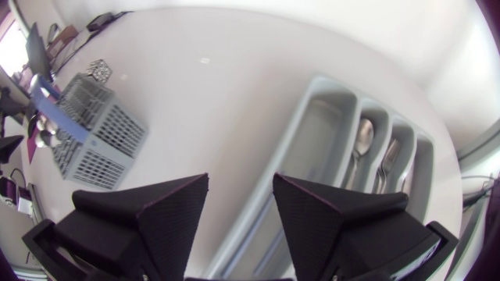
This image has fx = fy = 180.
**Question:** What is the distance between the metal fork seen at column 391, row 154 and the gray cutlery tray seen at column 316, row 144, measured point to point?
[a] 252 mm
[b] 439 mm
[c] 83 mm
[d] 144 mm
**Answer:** d

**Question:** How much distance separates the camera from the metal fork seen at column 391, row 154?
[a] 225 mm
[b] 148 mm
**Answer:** a

